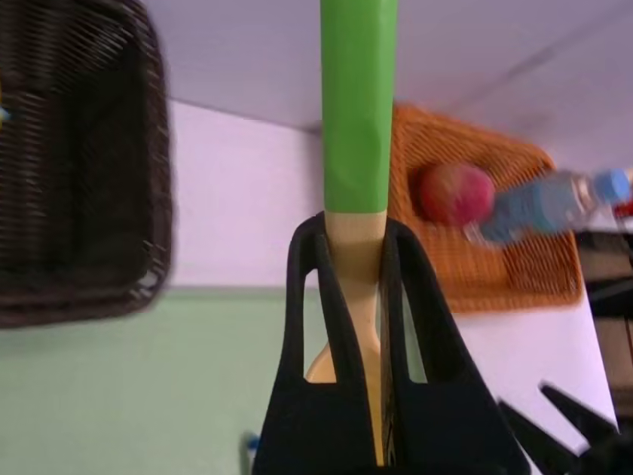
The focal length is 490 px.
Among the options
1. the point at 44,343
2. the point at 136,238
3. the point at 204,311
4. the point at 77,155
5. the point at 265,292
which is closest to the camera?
the point at 136,238

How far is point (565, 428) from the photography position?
0.61 meters

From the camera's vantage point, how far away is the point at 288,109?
44.8cm

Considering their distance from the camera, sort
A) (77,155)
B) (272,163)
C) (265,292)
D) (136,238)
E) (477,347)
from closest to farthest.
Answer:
(136,238) → (77,155) → (265,292) → (272,163) → (477,347)

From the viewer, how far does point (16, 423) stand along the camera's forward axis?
29.0 cm

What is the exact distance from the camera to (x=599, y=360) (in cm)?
70.5

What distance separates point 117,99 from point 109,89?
12 mm

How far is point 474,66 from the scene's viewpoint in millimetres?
416

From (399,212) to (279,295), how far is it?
0.12 metres

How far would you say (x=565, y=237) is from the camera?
1.873ft

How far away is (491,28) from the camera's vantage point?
1.209ft

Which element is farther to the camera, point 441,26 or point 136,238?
point 441,26

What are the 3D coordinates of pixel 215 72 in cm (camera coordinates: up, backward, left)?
(13.0, -38.3, 8.0)

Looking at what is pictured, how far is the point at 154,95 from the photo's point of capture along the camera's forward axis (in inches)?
11.37

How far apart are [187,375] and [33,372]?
3.99 inches

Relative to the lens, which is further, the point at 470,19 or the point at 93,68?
the point at 470,19

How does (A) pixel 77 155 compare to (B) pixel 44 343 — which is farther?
(A) pixel 77 155

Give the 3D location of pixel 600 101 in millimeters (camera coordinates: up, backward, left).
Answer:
(137, -491, -286)

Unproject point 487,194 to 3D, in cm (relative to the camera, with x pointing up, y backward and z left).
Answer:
(4.5, -50.4, -17.7)

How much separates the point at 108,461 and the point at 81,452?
0.02 m

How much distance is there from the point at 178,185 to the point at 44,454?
21.0 centimetres

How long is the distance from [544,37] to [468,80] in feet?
0.23

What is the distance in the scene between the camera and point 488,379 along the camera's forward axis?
1.811 ft
